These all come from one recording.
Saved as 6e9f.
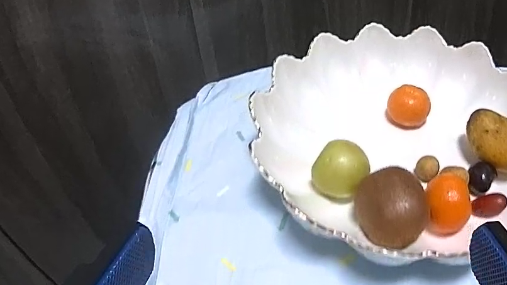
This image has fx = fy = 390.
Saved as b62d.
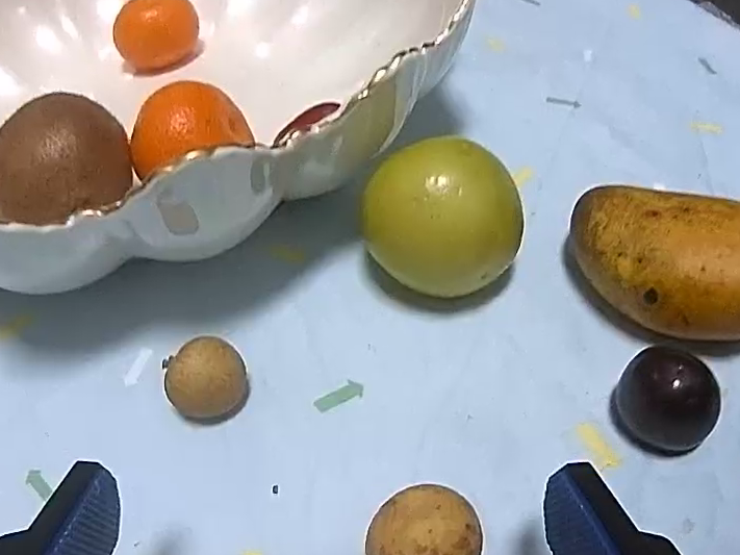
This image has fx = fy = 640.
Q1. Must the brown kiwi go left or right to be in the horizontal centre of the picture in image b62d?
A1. right

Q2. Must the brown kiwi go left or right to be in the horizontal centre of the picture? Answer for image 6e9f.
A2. left

